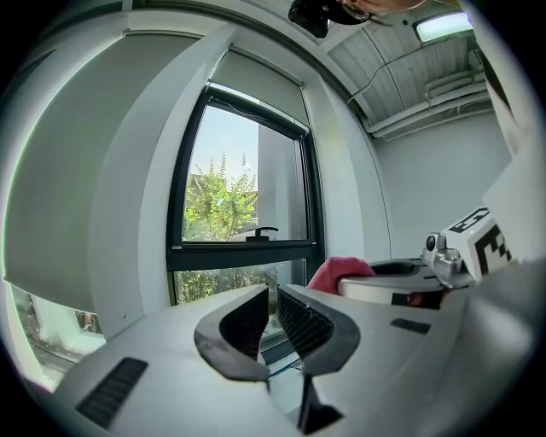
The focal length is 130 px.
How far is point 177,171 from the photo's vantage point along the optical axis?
1.236ft

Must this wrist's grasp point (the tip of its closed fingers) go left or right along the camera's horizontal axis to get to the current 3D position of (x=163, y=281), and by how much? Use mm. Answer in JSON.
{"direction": "left", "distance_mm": 303}

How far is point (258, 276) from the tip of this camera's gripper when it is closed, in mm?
666

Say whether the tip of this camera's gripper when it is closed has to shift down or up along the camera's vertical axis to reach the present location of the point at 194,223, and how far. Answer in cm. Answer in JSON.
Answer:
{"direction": "up", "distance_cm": 4.1}

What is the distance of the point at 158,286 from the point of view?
0.735 ft

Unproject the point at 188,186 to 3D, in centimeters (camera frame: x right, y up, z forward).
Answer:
(-35.5, 14.6, 48.4)

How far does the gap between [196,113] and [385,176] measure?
7.150ft

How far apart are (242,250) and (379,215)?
0.97 m

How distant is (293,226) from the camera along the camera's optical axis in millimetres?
834

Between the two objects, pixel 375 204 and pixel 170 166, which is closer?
pixel 170 166

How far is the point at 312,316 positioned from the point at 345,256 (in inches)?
26.53

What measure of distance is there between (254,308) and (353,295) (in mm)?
102

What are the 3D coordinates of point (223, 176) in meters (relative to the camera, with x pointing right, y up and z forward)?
(-0.234, 0.215, 0.585)

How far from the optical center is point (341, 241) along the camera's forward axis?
25.18 inches

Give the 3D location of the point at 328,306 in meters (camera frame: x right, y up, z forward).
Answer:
(0.034, -0.051, 0.064)

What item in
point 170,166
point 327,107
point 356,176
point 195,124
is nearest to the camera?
point 170,166

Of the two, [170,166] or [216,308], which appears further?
[170,166]

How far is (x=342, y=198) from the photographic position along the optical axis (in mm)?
649

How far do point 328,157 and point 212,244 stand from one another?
809 mm

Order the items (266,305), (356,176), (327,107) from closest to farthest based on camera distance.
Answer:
(266,305) < (356,176) < (327,107)

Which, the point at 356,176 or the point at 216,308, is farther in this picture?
the point at 356,176

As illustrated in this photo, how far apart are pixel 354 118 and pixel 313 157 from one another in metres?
1.03

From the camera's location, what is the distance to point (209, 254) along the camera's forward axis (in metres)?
0.43

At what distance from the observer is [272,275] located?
0.77 metres

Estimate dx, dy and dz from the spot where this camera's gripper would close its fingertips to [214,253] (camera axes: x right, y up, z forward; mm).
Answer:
(-215, -70, 330)

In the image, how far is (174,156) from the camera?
0.33 meters

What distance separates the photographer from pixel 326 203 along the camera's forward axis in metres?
0.74
